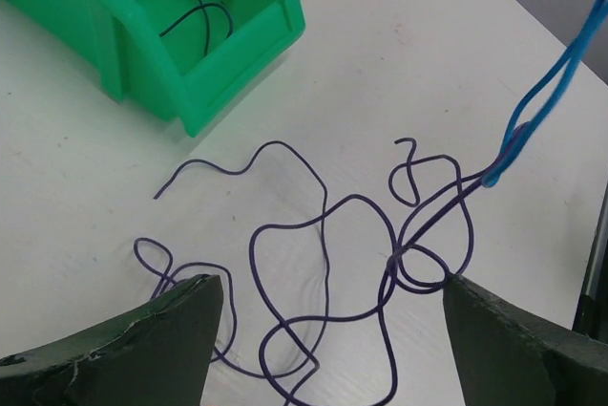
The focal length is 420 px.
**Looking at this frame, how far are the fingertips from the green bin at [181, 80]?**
The green bin lies roughly 13.6 cm from the fingertips.

